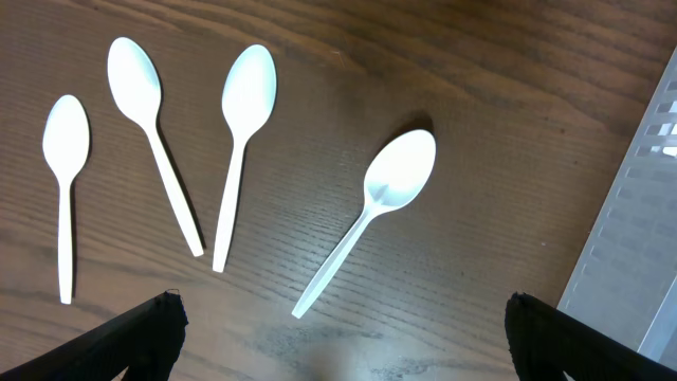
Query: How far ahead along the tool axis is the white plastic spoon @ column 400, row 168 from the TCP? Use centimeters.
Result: 14.1
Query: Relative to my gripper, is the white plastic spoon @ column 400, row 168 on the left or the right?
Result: right
